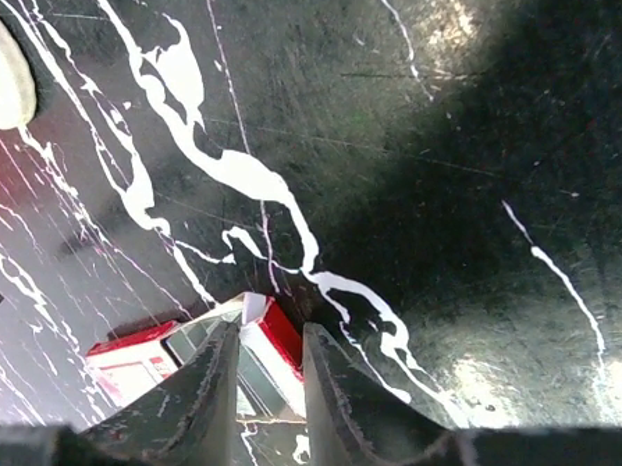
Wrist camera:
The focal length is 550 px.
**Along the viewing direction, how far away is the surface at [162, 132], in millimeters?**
138 millimeters

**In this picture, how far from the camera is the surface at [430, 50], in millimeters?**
92 millimeters

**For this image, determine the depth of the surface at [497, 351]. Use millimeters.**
118 millimeters

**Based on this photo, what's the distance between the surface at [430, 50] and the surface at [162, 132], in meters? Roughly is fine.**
0.07 meters

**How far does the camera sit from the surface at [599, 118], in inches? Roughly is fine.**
3 inches

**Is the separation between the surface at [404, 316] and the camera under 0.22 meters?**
Yes

